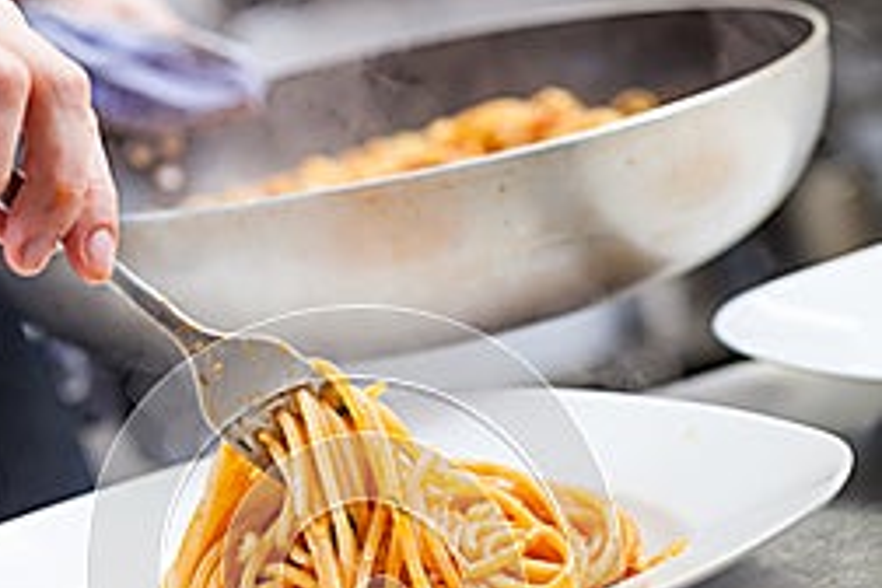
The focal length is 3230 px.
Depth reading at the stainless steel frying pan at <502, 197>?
1.173 m.
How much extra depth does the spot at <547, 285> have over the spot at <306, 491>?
0.196 m.
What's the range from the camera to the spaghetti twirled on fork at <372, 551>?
1.005 m.
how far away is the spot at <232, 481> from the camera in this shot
1.052 m.
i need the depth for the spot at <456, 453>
1.076 m.
